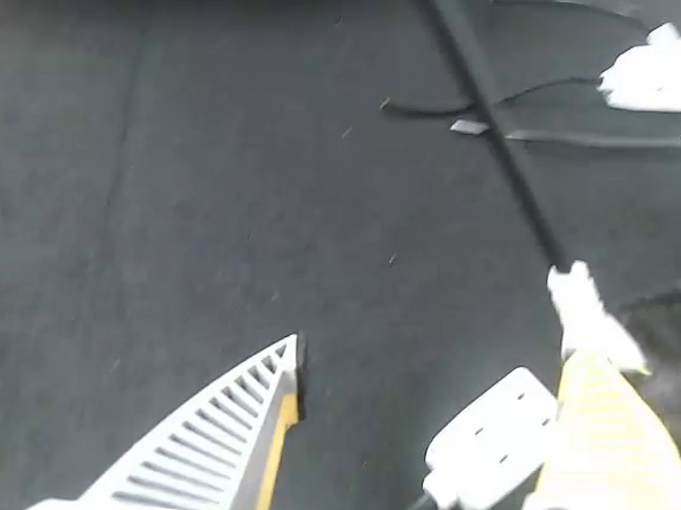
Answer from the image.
does the white outlet socket at pixel (487, 438) sit further than 10 centimetres away from the lens
yes
How far is pixel (370, 76) from where the picture was taken? (Unit: cm) Digits only.
31.3
Of the two, pixel (270, 457) and pixel (261, 223), which one is farther back?
pixel (261, 223)
What's the camera's distance to pixel (598, 201)? (Unit: cm) Digits only.
27.3
Taking depth into account, what's the distance between the white outlet socket at pixel (487, 438) and pixel (370, 76)? (Unit: cm) Digits only.
20.7
